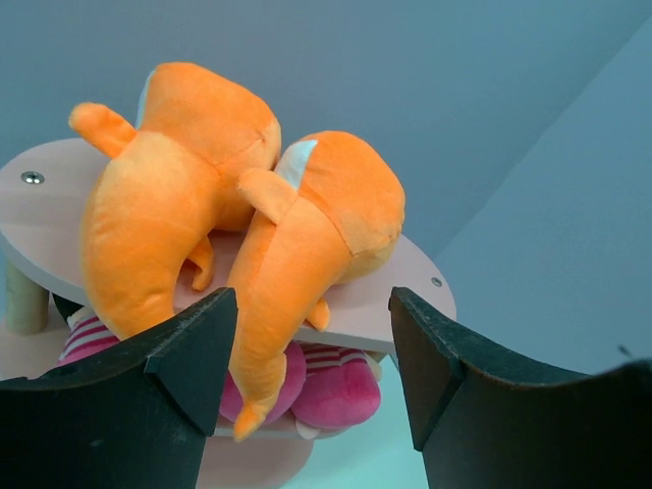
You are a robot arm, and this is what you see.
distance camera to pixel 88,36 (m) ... 0.341
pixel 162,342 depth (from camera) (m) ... 0.090
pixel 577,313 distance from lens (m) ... 0.606
